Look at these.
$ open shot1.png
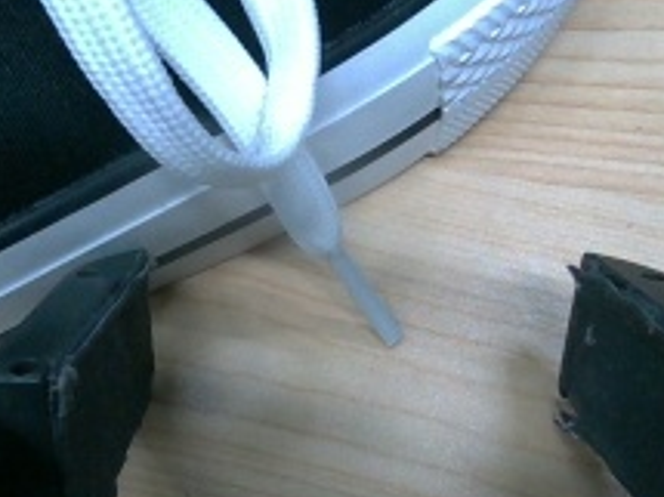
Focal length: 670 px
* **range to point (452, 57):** 11.4 cm
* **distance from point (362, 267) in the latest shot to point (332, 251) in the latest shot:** 1.2 cm
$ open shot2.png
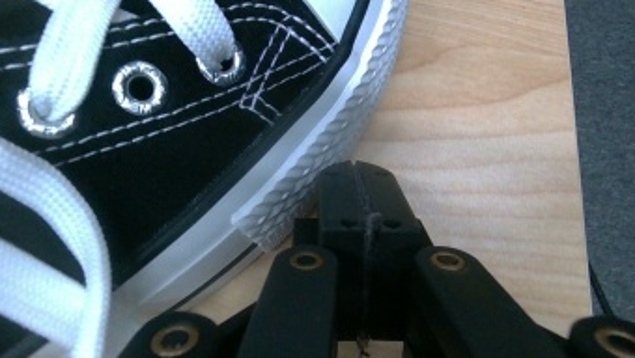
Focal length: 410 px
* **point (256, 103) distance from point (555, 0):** 12.6 cm
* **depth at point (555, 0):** 14.8 cm
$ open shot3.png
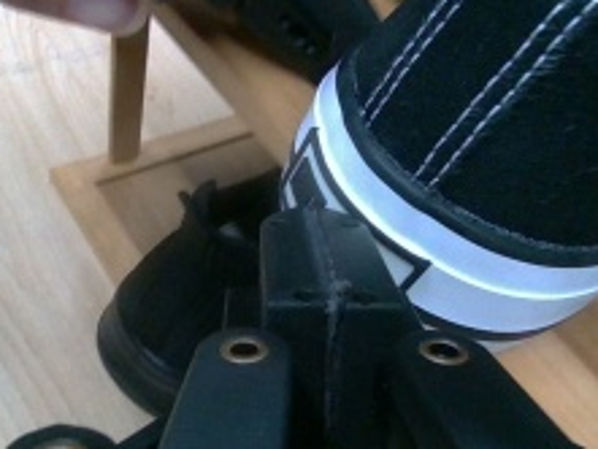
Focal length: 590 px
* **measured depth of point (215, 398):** 6.4 cm
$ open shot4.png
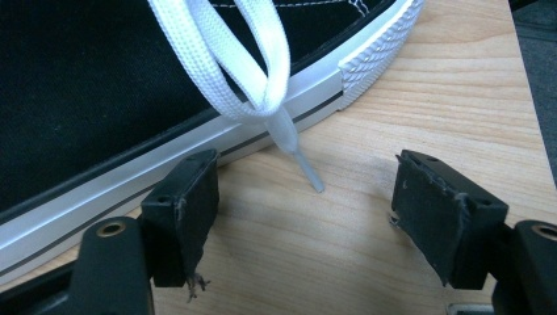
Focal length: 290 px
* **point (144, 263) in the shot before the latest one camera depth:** 25.1 cm
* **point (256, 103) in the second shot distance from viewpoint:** 9.0 cm
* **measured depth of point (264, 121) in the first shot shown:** 8.7 cm
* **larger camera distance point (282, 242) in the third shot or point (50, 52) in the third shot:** point (50, 52) in the third shot
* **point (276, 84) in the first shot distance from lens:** 8.9 cm
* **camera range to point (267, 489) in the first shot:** 9.9 cm
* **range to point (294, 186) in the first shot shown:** 9.9 cm
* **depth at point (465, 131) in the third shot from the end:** 12.6 cm
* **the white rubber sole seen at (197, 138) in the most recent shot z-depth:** 9.8 cm
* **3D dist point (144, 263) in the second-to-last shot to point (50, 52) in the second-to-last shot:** 25.8 cm
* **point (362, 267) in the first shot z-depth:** 11.9 cm
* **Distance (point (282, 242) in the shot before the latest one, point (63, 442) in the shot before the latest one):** 5.2 cm
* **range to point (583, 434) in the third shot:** 11.4 cm
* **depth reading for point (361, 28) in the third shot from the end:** 9.4 cm
